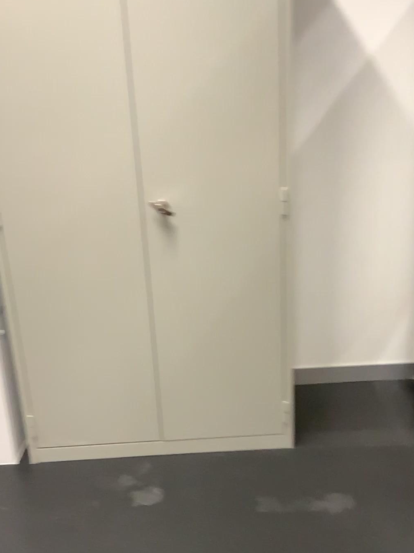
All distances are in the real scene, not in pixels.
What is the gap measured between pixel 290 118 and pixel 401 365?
4.02 ft

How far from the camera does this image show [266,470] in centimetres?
232

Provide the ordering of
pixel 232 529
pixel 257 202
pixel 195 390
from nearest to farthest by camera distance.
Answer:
pixel 232 529 → pixel 257 202 → pixel 195 390

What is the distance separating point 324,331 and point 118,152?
1304 millimetres

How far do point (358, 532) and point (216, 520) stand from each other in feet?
1.47

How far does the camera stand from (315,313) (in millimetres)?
2878

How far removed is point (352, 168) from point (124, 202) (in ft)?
3.36

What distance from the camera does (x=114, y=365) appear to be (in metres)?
2.36

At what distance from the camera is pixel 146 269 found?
7.36 feet

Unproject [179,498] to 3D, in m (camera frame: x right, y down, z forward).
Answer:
(-0.09, 0.75, 2.19)

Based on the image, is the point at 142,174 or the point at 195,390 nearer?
the point at 142,174

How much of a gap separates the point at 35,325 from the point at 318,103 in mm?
1378

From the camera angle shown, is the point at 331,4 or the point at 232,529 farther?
the point at 331,4

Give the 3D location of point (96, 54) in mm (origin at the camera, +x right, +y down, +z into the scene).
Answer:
(-334, -673, 2018)

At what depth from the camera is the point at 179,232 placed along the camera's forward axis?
220cm

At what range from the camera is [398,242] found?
277 cm

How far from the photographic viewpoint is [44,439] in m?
2.45

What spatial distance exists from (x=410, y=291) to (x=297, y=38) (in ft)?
3.83

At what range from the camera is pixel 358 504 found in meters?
2.11

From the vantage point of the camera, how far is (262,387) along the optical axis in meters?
2.38

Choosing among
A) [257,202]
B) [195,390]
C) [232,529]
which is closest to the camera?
[232,529]

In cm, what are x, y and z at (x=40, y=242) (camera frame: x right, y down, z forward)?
(-55, -11, 221)
